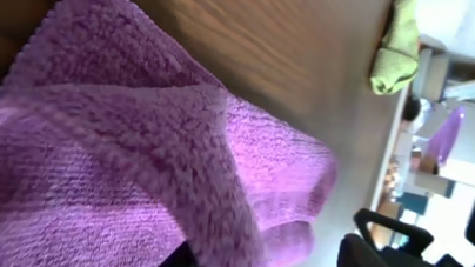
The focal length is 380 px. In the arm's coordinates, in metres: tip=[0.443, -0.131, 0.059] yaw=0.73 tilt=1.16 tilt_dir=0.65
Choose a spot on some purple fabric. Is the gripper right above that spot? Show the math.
Purple fabric: pixel (71, 191)
Spot straight below the gripper: (93, 185)
Gap right in the picture ≈ -0.007 m
Gap up in the picture ≈ 0.003 m
Picture right, in the arm's axes = (cos(yaw), sin(yaw)) = (cos(0.73), sin(0.73)) = (0.745, 0.667)
Picture up, in the arm's axes = (-sin(yaw), cos(yaw)) = (-0.667, 0.745)
Move = gap right × picture right + gap up × picture up = -0.007 × (0.745, 0.667) + 0.003 × (-0.667, 0.745) = (-0.007, -0.002) m
Target = tip + move = (0.443, -0.131) + (-0.007, -0.002) = (0.436, -0.133) m
Distance to move = √((-0.007)² + (-0.002)²) = 0.007 m
Lined up (within 0.02 m)? 0.007 < 0.02, so yes
